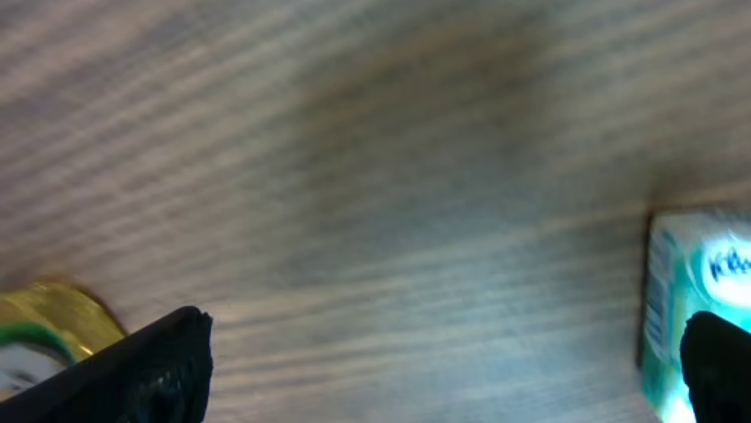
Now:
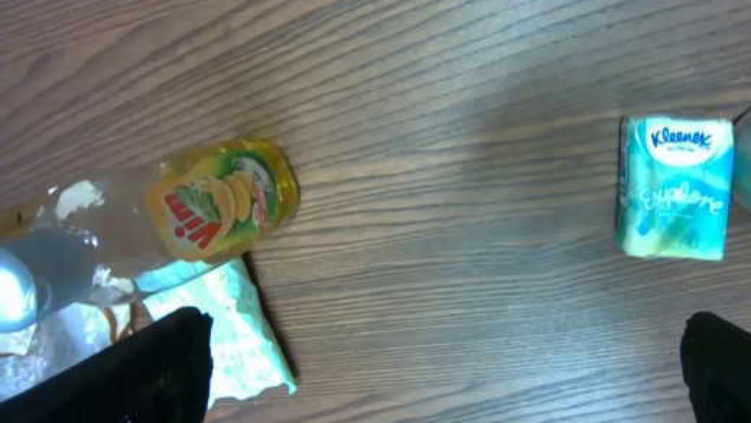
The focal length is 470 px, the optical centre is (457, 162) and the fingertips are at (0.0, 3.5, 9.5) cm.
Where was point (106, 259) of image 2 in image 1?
out of view
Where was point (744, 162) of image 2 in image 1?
out of view
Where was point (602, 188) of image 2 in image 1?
[617, 314]
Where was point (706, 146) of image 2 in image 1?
out of view
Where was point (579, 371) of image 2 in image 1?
out of view
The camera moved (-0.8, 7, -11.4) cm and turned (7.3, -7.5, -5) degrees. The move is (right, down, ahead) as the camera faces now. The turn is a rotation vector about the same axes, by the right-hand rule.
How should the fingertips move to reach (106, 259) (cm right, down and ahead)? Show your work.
In image 1: out of view, so can't triangulate
Depth ≈ 18.0 cm
Right of the camera ≈ -13.7 cm
Down from the camera ≈ 3.8 cm
Offset = (right, down, depth) − fingertips = (-13.7, 3.8, 18.0) − (0.0, 3.5, 9.5) = (-13.7, 0.3, 8.5) cm
Would the fingertips close on that exact spot? no
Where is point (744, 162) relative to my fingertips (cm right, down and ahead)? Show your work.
In image 1: out of view, so can't triangulate
Depth ≈ 22.4 cm
Right of the camera = (x − centre x) × depth ÷ focal length = (744 − 457) × 22.4 ÷ 470 = 13.7 cm
Down from the camera = (y − centre y) × depth ÷ focal length = (162 − 162) × 22.4 ÷ 470 = 0.0 cm
Offset = (right, down, depth) − fingertips = (13.7, 0.0, 22.4) − (0.0, 3.5, 9.5) = (13.7, -3.5, 12.9) cm
Would the fingertips close on that exact spot? no
